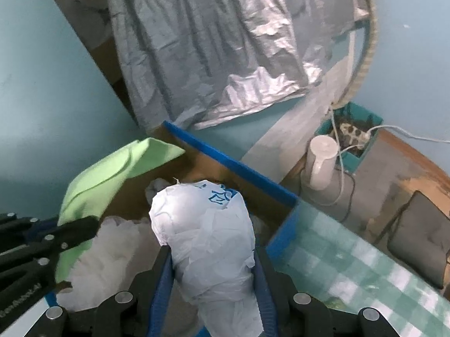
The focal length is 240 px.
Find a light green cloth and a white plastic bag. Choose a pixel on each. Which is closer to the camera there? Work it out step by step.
Light green cloth: pixel (90, 192), depth ≈ 15.8 cm
White plastic bag: pixel (202, 220), depth ≈ 10.6 cm
Compare the depths: 10.6 < 15.8
Closer to the camera: white plastic bag
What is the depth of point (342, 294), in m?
0.258
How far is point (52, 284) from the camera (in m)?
0.110
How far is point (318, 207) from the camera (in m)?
1.025
